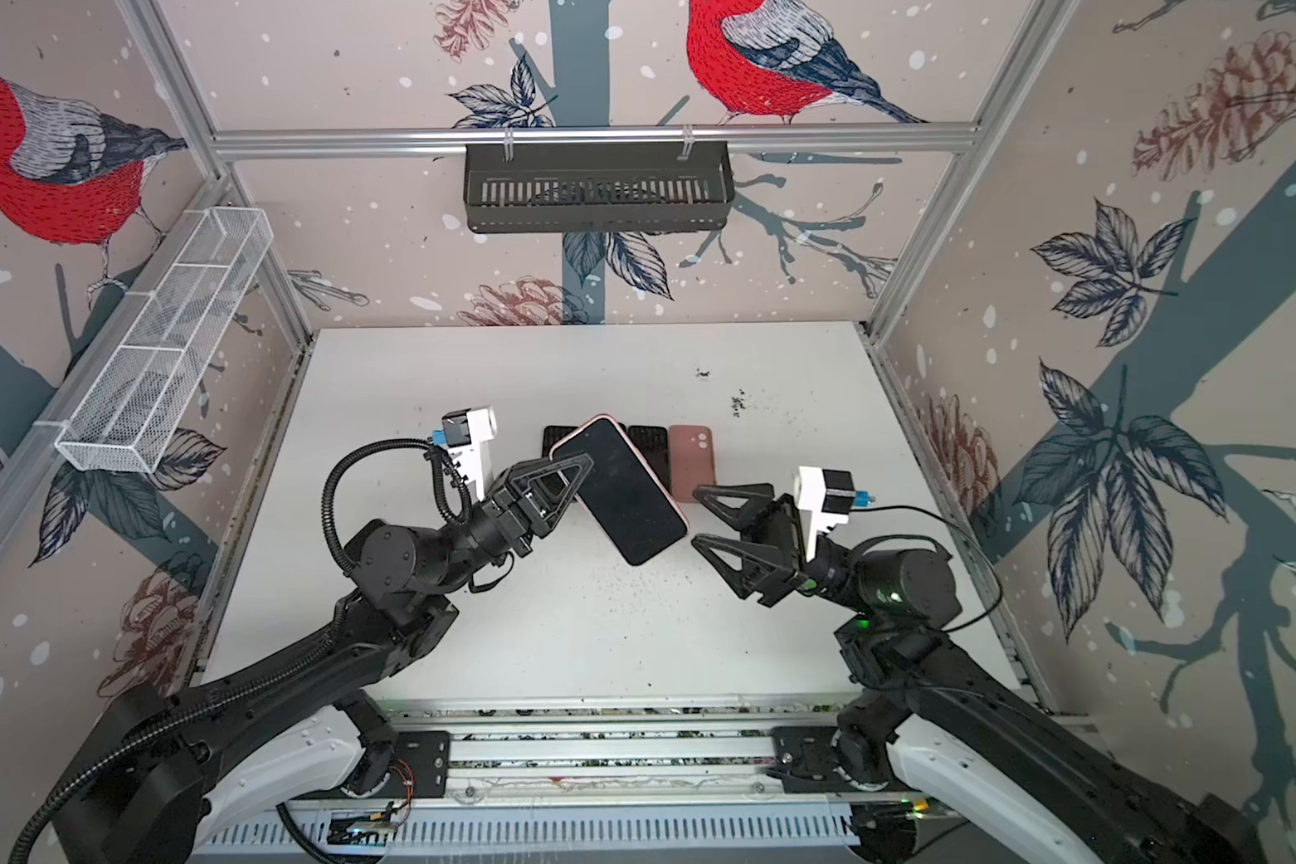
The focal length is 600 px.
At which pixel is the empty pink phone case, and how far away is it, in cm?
(692, 448), 106.1 cm
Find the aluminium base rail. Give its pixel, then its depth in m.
(529, 757), 0.760 m
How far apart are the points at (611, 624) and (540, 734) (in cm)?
17.0
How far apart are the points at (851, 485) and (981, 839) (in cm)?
51.3
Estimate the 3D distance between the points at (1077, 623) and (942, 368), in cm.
47.2
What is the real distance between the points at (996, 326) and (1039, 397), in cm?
14.5
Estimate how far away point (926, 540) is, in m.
0.557
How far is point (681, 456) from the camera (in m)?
1.040
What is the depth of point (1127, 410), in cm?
70.9
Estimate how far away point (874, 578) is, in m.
0.553
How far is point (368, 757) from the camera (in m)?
0.644
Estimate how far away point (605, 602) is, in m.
0.886
